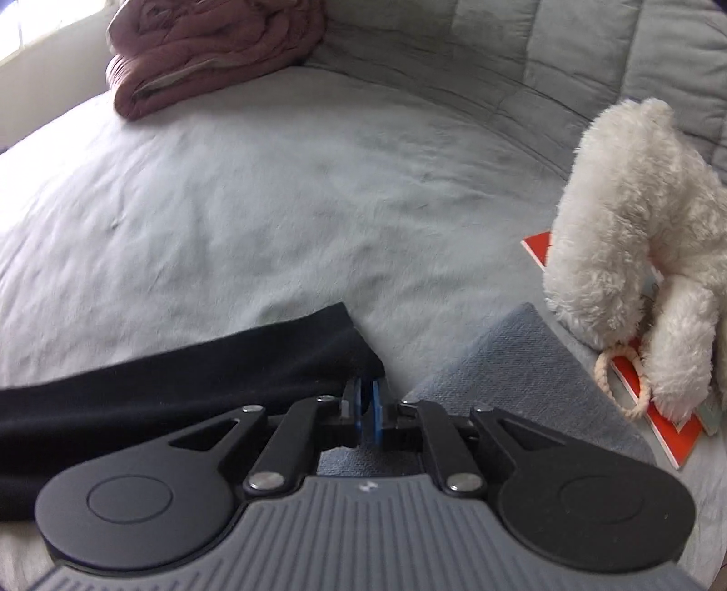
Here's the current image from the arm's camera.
**Say which is nearer to the lens: the white plush toy seen at (636, 237) or the padded headboard seen at (591, 55).**
The white plush toy

**How far away does pixel (478, 204) sit from the point where this was shot?**
Around 41.5 cm

**Give me the depth of pixel (492, 263).**
Around 33.8 cm

**Depth estimate for pixel (284, 285), please.**
Around 30.4 cm

**If I drew a straight line from the padded headboard seen at (591, 55) to the white plush toy seen at (636, 237), how long would it be?**
Around 32.1 cm

**Depth of pixel (388, 82) from the viewer?**
Around 56.9 cm

**How far off is pixel (323, 95) from whoever took this picture?**
Around 56.9 cm

